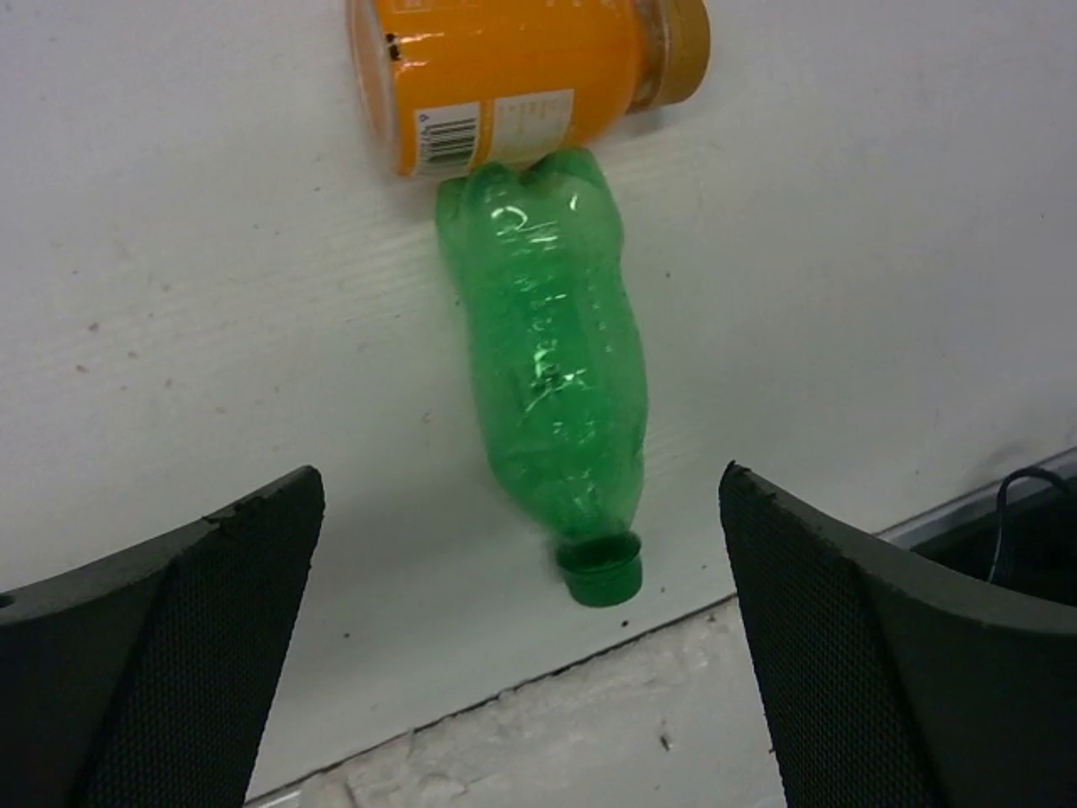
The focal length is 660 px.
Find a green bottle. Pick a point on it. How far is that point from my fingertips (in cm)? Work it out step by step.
Where the fingertips would meet: pixel (513, 517), depth ≈ 14.8 cm
Green bottle: pixel (532, 239), depth ≈ 20.4 cm
Forward = object depth - fingertip depth = 20.4 - 14.8 = 5.6 cm
Right of the fingertips ≈ 0.3 cm
Down from the fingertips ≈ -7.7 cm
Distance = sqrt(forward^2 + right^2 + down^2) = sqrt(5.6^2 + 0.3^2 + (-7.7)^2) = 9.5 cm
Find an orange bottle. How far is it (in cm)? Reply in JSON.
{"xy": [473, 83], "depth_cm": 18.9}
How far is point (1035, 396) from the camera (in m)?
0.296
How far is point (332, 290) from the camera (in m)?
0.245
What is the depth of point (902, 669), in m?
0.073
